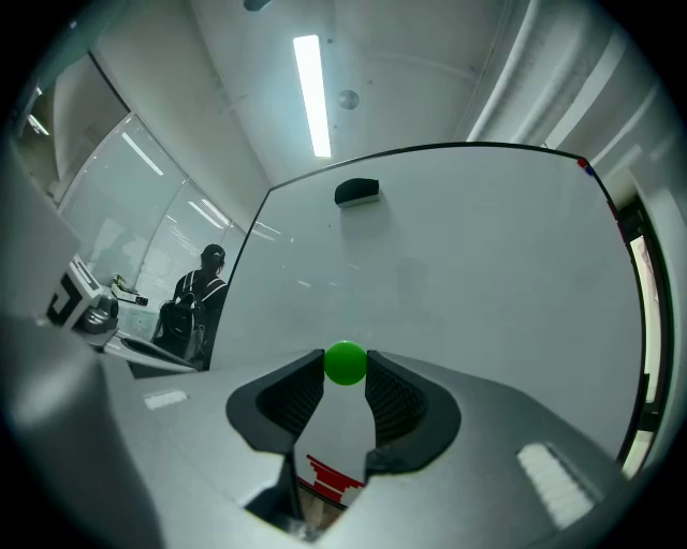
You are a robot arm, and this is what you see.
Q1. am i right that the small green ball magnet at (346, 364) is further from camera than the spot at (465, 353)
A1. No

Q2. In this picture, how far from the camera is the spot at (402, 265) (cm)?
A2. It's roughly 29.0 centimetres from the lens.

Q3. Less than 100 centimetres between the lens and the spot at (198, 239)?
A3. No

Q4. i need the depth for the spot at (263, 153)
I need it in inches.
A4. Close to 90.0 inches.

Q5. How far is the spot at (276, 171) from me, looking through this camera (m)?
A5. Maybe 2.643 metres.

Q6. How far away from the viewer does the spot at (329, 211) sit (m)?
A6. Estimated at 0.431 metres.

